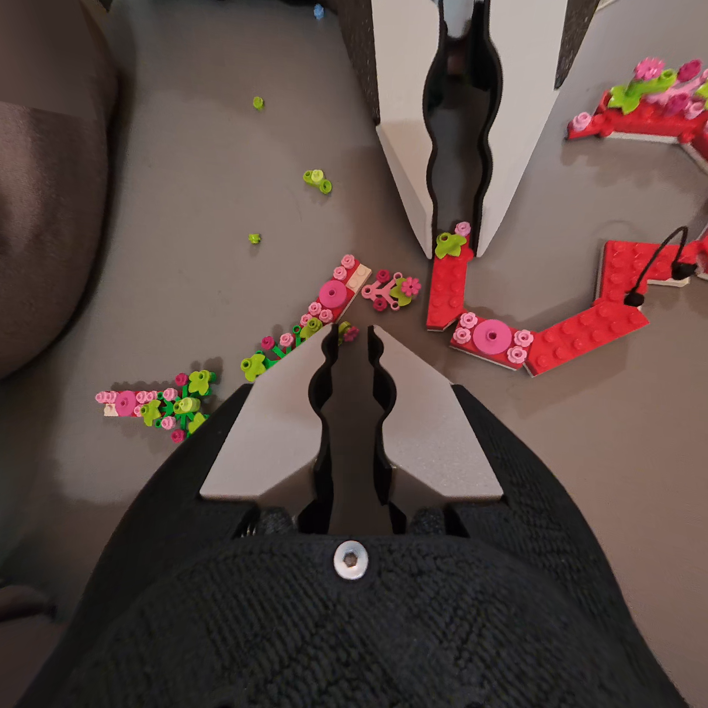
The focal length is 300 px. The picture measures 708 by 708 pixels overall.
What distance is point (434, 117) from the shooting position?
17.8 centimetres

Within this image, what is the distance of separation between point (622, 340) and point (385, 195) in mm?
142

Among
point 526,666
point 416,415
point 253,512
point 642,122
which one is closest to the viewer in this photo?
point 526,666

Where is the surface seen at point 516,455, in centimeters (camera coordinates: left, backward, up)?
(-3.9, -7.2, -2.5)

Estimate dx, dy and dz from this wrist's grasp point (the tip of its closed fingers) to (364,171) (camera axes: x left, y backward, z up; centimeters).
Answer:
(-0.7, -3.0, 9.9)

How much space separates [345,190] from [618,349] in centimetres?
16.7

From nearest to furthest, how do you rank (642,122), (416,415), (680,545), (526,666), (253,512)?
(526,666) < (253,512) < (416,415) < (680,545) < (642,122)

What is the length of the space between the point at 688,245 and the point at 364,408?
16.2cm

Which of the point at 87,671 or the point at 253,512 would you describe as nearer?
the point at 87,671

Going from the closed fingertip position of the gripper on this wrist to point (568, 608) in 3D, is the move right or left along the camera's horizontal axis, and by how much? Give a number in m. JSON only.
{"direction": "right", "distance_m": 0.033}

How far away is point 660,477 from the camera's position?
122 mm

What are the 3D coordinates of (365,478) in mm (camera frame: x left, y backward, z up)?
(-6, -151, -64)

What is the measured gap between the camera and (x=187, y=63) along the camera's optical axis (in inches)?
9.54

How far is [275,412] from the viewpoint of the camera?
8.6 cm

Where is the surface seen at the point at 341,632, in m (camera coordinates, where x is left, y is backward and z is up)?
(0.002, -0.042, -0.040)

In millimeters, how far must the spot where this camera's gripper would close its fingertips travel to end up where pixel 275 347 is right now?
46

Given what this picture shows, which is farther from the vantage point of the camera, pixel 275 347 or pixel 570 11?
pixel 275 347

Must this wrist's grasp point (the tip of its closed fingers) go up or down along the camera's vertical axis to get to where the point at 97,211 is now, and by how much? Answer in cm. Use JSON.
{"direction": "up", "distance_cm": 9.0}

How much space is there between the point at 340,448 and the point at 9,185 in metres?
0.237

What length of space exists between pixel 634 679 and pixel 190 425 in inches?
7.10

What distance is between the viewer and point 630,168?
146mm

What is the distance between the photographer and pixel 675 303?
13.2 cm

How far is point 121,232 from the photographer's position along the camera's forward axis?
0.742 ft

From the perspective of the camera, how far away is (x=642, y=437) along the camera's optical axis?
12.6 cm

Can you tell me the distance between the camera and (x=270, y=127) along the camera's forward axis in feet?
0.684

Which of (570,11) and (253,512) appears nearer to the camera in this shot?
(253,512)

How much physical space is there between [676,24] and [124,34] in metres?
0.412
